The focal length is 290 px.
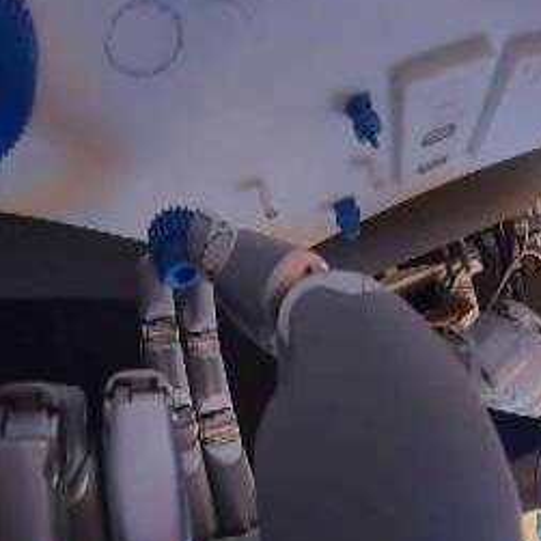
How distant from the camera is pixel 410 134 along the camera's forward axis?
0.166 metres

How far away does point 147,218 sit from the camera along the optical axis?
6.57 inches

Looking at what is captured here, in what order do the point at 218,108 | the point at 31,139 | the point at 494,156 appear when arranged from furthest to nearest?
the point at 494,156 > the point at 218,108 > the point at 31,139

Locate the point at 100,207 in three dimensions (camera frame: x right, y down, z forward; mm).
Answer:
(-88, -30, 139)

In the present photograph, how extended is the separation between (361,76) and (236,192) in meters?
0.090

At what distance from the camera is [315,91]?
130 mm

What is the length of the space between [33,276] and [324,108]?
19.5cm

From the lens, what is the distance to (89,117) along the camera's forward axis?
9.4 cm

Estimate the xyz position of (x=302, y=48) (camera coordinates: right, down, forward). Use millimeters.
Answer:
(12, -71, 107)

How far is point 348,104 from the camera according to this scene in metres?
0.143

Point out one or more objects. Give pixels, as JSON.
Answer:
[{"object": "small blue gear", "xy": [169, 242]}]

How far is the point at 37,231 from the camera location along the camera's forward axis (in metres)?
0.129

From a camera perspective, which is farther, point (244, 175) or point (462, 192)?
point (462, 192)

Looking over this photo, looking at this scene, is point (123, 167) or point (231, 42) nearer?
point (231, 42)

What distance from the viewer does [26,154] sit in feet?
0.292

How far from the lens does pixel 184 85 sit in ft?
0.337

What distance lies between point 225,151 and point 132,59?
0.065m

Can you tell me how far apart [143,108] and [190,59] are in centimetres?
2.4
